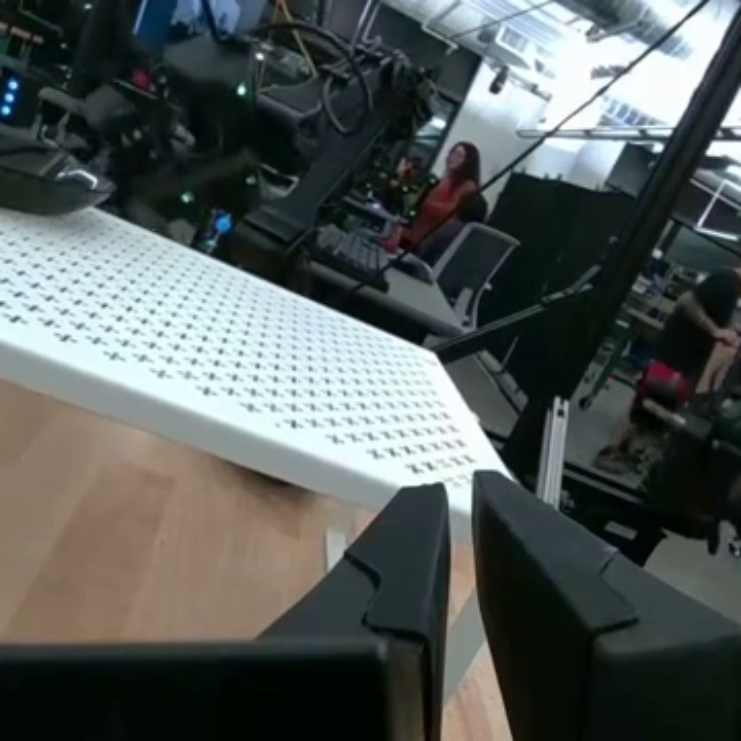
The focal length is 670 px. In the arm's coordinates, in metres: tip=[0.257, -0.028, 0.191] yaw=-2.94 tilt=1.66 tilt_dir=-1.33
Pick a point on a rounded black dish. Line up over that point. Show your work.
Rounded black dish: at (23, 175)
Where the gripper would land: below the picture
Gap right in the picture: about -0.194 m
Gap up in the picture: about 0.228 m
Picture right, in the arm's axes = (cos(yaw), sin(yaw)) = (cos(-2.94), sin(-2.94)) = (-0.980, -0.200)
Picture up, in the arm's axes = (-sin(yaw), cos(yaw)) = (0.200, -0.980)
Move = gap right * picture right + gap up * picture up = -0.194 * (-0.980, -0.200) + 0.228 * (0.200, -0.980) = (0.236, -0.185) m
New position = tip + move = (0.257, -0.028) + (0.236, -0.185) = (0.493, -0.213) m
Distance to move = sqrt(0.236^2 + (-0.185)^2) = 0.300 m
Lined up already (within 0.02 m)? 0.300 >= 0.02, so no
